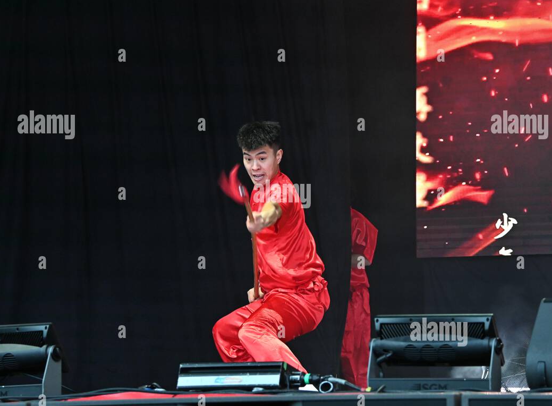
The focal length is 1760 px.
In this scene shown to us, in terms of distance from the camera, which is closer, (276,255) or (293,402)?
(293,402)

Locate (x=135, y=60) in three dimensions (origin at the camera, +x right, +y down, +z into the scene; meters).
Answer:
(-0.89, -0.91, 11.23)

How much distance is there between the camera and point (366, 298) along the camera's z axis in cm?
1081

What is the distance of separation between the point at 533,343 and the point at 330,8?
614cm

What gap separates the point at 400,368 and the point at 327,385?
212 inches

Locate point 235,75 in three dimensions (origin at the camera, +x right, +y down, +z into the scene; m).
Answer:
(-0.26, -0.81, 11.17)

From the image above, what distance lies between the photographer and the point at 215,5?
37.0 ft

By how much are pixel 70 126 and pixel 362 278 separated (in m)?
2.07

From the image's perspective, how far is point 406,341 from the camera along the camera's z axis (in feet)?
18.5

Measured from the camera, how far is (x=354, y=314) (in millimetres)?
10821

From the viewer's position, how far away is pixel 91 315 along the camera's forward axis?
10.8 meters

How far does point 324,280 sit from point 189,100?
147 cm

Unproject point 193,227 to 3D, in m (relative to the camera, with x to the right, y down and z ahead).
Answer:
(-0.52, 0.15, 10.98)

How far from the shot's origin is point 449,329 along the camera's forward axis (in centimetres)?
563

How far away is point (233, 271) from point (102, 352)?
0.95m

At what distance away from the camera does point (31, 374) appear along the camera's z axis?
6.29 meters

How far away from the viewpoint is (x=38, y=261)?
1092 centimetres

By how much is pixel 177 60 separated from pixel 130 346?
73.5 inches

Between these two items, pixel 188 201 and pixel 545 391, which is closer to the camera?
pixel 545 391

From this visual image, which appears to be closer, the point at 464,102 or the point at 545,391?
the point at 545,391

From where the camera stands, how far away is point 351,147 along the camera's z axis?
11.1 meters
